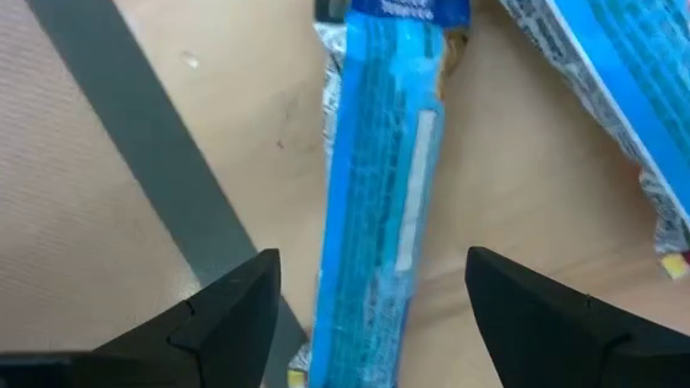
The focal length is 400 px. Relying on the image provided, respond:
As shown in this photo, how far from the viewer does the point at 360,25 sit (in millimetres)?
98

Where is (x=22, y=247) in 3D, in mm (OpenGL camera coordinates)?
(-123, -21, -152)

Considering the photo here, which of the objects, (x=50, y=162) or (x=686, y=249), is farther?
(x=50, y=162)

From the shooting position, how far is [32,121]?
0.137m

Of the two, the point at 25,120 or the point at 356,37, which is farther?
the point at 25,120

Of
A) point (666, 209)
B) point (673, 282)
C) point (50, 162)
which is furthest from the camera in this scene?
point (50, 162)

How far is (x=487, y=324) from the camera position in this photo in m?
0.095

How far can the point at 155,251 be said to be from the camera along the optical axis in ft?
0.471

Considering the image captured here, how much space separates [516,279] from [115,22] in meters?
0.135

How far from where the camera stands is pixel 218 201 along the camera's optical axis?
135mm

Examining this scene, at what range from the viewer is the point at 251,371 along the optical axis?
8.3 cm

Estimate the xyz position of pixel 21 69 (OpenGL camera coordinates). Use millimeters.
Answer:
(-108, 42, -133)

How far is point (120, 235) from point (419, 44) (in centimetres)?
12.1

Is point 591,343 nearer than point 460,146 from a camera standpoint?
Yes

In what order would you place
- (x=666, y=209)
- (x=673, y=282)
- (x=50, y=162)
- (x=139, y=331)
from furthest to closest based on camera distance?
(x=50, y=162), (x=673, y=282), (x=666, y=209), (x=139, y=331)

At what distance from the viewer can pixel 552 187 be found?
0.385 feet

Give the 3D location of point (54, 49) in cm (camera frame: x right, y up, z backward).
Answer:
(-9.4, 4.7, -12.9)

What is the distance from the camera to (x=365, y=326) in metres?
0.116

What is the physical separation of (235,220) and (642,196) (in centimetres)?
12.5

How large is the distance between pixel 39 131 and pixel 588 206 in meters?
0.181

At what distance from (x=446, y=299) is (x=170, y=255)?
9.7 centimetres

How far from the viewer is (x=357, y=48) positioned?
0.321 ft

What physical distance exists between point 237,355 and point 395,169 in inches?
2.31
